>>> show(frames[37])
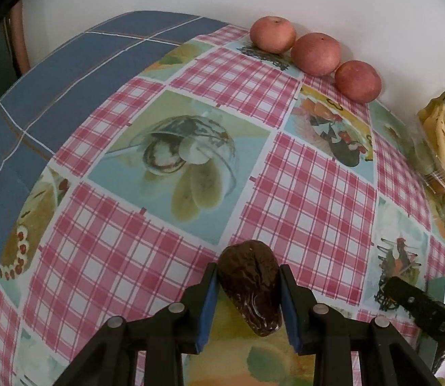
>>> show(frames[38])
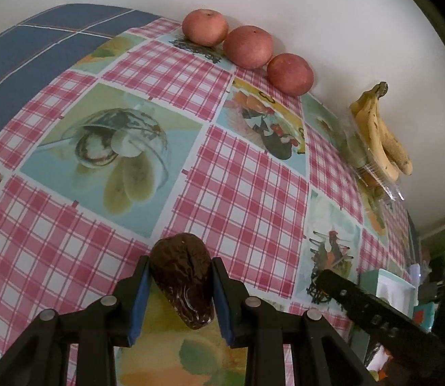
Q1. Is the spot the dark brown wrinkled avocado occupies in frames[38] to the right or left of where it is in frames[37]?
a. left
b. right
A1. a

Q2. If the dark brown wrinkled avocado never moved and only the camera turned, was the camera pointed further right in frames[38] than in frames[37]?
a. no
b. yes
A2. b

